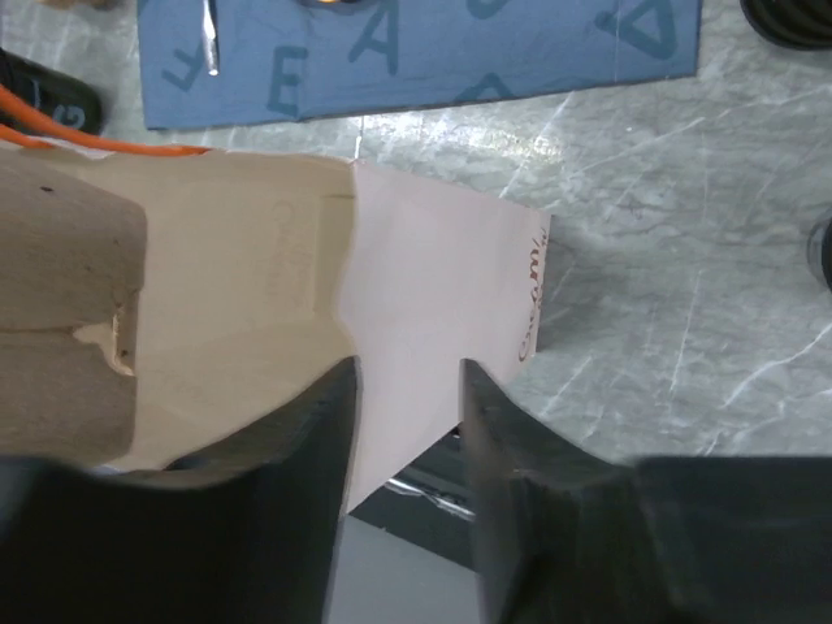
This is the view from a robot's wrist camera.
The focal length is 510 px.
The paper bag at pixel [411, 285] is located 3 centimetres from the end effector's fingertips.
